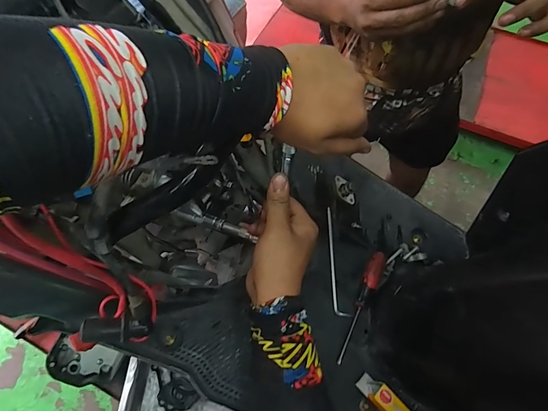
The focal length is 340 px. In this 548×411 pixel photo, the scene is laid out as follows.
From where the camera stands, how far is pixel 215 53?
0.22 meters

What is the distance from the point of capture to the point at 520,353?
0.33 metres

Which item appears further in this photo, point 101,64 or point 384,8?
point 384,8

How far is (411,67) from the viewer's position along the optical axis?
0.64 metres

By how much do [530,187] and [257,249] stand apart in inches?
13.32

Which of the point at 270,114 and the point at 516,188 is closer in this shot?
the point at 270,114

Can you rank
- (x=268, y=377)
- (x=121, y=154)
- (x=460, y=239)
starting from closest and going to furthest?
(x=121, y=154) → (x=268, y=377) → (x=460, y=239)

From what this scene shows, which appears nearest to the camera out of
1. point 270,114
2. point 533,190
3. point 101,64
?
point 101,64

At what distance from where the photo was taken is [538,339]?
0.31 m

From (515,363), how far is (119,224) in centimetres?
39.0

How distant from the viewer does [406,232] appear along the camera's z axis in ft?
1.79

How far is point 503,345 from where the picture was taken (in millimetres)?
343

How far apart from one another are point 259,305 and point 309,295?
15.3 cm

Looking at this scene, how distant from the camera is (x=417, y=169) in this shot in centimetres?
108.2

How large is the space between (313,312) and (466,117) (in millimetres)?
1564

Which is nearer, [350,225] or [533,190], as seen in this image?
[533,190]

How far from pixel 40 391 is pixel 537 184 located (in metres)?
1.62

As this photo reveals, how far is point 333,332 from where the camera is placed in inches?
18.02

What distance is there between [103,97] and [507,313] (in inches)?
15.71

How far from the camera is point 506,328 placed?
34.4 cm

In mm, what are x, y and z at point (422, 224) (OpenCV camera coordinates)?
(241, 31, 559)

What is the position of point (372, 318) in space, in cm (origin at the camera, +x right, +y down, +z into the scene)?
(13.8, 15.9, 48.1)

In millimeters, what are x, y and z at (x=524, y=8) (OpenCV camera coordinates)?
(286, -226, 399)
